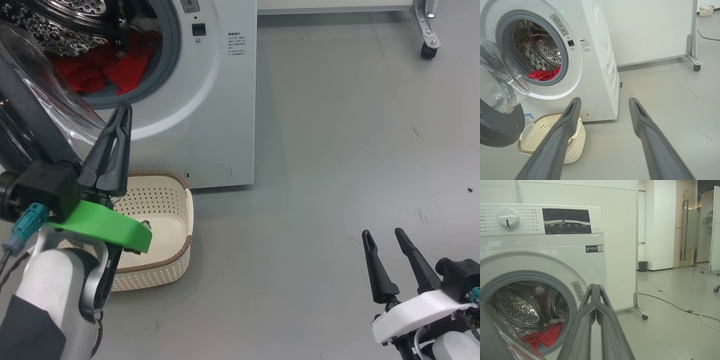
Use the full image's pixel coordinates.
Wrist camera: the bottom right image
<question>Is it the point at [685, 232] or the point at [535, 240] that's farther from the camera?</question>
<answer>The point at [685, 232]</answer>
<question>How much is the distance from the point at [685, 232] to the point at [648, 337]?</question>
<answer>3.02 meters</answer>
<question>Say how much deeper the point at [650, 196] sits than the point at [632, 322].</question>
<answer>1.65 meters</answer>
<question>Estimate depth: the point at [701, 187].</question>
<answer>2.93 meters</answer>
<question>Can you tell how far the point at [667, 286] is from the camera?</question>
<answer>1.89 meters</answer>
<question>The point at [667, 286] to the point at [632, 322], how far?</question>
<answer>1.18 meters</answer>
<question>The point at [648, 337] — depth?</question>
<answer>0.84 meters</answer>
